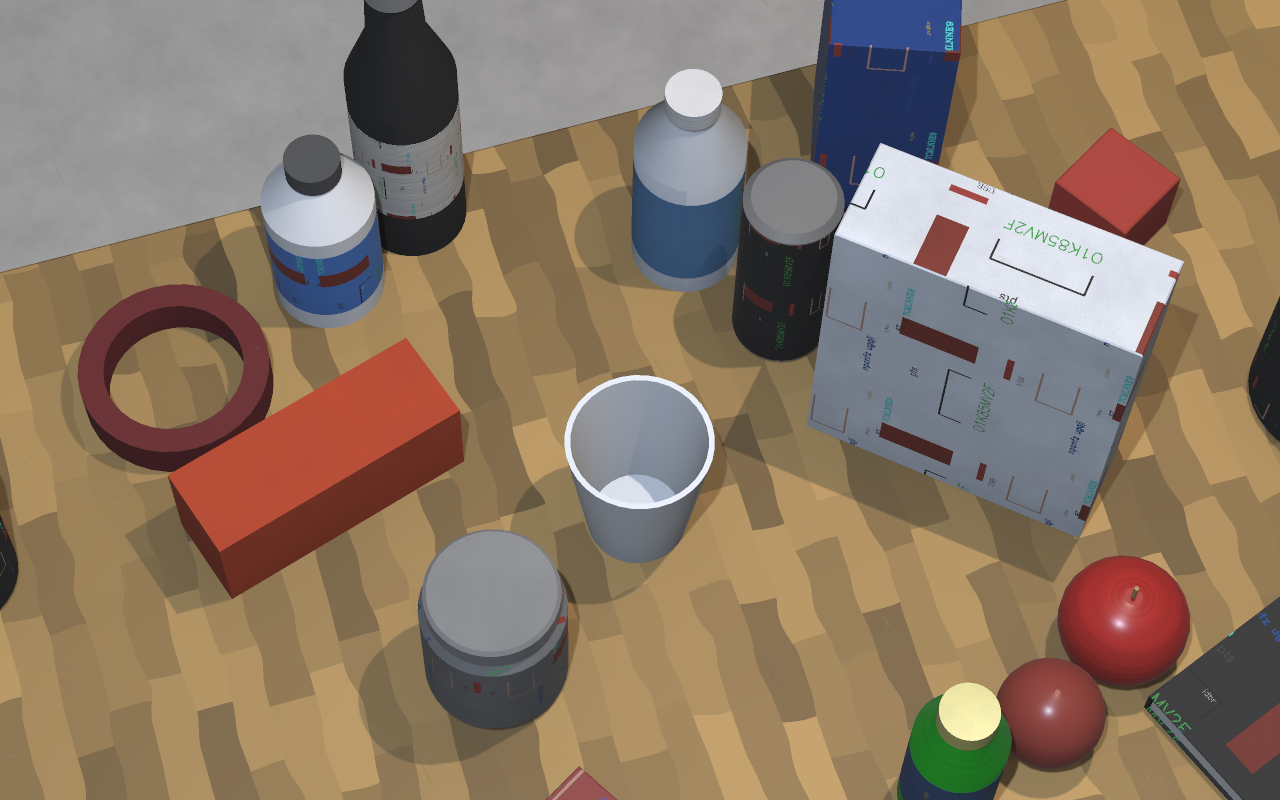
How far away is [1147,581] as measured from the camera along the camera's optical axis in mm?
1492

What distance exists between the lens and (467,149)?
2741 mm

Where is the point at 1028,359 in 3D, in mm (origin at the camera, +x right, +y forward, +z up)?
(192, 1438, 20)

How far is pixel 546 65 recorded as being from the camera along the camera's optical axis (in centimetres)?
278.7

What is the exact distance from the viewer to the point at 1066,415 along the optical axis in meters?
1.467

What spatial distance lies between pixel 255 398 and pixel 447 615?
0.207 metres

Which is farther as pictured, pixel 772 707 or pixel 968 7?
pixel 968 7

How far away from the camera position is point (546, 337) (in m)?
1.623

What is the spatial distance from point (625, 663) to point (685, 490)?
0.111 metres

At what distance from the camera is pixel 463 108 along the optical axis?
2.763 meters

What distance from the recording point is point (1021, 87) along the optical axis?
1706 millimetres

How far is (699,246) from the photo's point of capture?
62.80 inches

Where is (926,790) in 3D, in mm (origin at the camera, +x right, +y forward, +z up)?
(142, 1443, -193)

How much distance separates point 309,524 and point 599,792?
0.224 meters

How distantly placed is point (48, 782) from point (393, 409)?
0.261 m

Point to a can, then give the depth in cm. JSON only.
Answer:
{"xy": [785, 257], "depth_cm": 151.4}

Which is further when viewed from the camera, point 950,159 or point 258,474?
point 950,159

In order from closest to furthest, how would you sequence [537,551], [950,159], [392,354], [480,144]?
[537,551] < [392,354] < [950,159] < [480,144]
